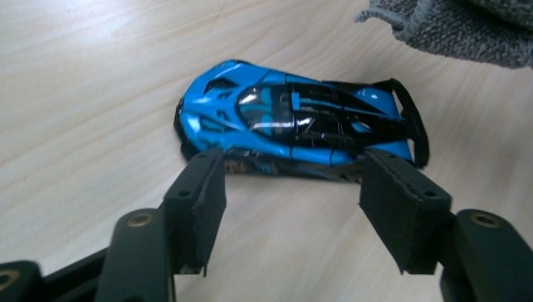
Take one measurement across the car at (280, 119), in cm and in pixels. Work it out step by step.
True size: about 15.3 cm
Edge pixels: (176, 111), (424, 131)
Size in pixels = sqrt((424 - 176)^2 + (131 - 111)^2) = 249 px
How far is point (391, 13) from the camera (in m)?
0.10
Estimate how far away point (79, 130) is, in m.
0.15
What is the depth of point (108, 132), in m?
0.15
